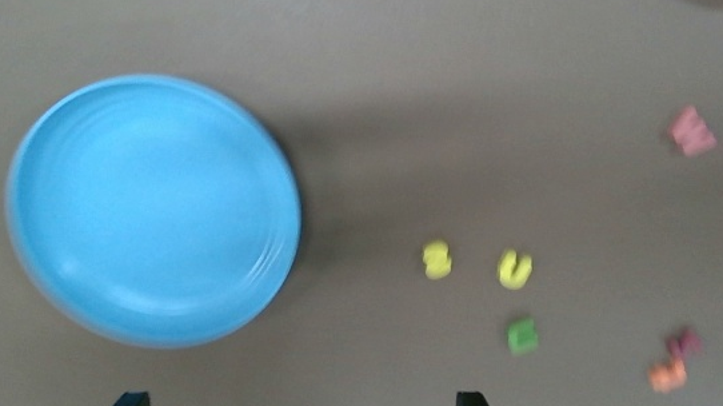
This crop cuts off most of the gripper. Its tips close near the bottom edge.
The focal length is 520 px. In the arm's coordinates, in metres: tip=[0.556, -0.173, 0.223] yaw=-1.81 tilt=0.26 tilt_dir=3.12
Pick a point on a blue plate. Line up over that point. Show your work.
Blue plate: at (154, 207)
Where the gripper would land: (304, 186)
Error right in the image ≈ -0.109 m
Error up in the image ≈ -0.009 m
Image right, in the arm's axes = (cos(yaw), sin(yaw)) = (cos(-1.81), sin(-1.81)) = (-0.237, -0.972)
Image up, in the arm's axes = (-sin(yaw), cos(yaw)) = (0.972, -0.237)
Move = error right × image right + error up × image up = -0.109 × (-0.237, -0.972) + (-0.009) × (0.972, -0.237) = (0.017, 0.108) m
Goal = tip + move = (0.556, -0.173) + (0.017, 0.108) = (0.573, -0.065) m
Length of the move = √(0.017² + 0.108²) = 0.109 m
Already lined up (within 0.02 m)? 0.109 ≥ 0.02, so no
